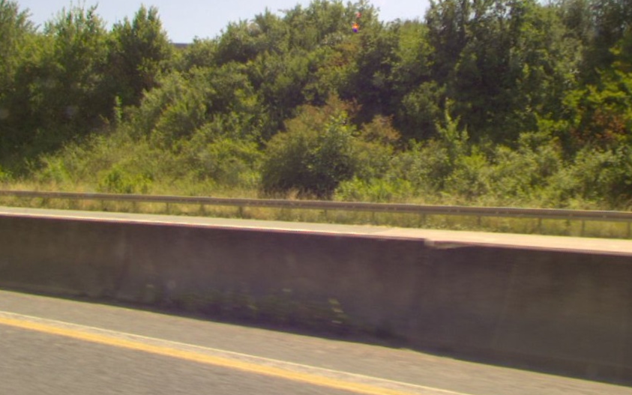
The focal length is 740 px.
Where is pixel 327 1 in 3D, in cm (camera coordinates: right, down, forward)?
(68, -1148, 4426)

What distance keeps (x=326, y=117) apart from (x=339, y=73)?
4339 millimetres

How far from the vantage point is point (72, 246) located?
8252mm

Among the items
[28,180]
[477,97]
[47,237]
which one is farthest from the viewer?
[28,180]

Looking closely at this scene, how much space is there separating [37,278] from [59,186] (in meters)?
32.8

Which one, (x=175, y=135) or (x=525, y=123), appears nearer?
(x=525, y=123)

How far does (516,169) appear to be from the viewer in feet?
93.0

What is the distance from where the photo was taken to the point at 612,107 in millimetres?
27825

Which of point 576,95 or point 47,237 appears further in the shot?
point 576,95

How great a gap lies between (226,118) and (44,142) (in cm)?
1398

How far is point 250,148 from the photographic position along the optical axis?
3650 centimetres

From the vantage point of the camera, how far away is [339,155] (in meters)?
34.0

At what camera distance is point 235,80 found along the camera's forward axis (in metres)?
41.2

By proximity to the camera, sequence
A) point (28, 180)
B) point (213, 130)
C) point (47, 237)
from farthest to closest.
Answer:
point (28, 180) > point (213, 130) > point (47, 237)

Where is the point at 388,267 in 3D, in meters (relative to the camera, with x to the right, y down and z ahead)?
(0.61, 0.56, 6.24)

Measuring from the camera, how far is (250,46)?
44.5 metres

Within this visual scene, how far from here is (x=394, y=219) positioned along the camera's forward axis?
84.6ft

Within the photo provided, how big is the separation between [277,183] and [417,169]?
6429mm

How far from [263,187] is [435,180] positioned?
338 inches

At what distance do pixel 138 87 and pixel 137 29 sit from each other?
3733 mm

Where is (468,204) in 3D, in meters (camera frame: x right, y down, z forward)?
(5.18, 0.21, 25.01)

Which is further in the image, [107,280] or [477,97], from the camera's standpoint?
[477,97]

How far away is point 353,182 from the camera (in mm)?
29578
